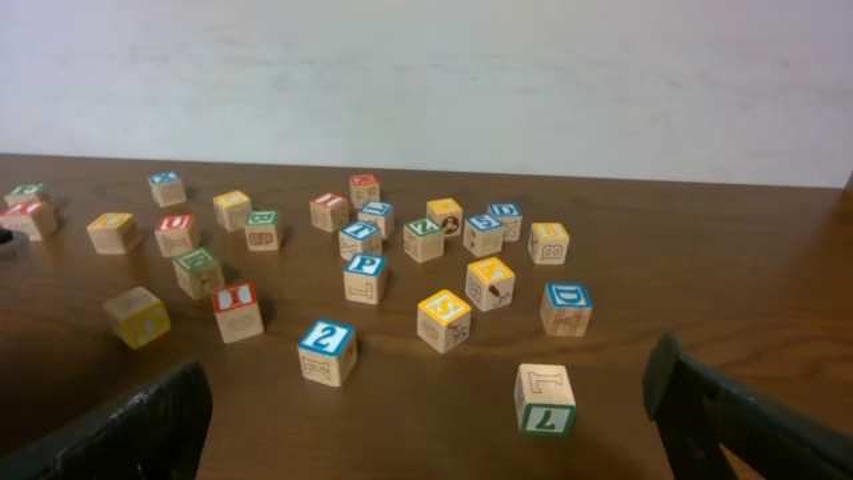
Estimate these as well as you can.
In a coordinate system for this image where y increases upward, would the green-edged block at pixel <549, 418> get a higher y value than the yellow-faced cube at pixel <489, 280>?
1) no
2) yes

1) no

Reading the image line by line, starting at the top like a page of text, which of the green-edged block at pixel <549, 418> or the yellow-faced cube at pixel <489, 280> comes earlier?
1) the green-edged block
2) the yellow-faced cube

2) the yellow-faced cube

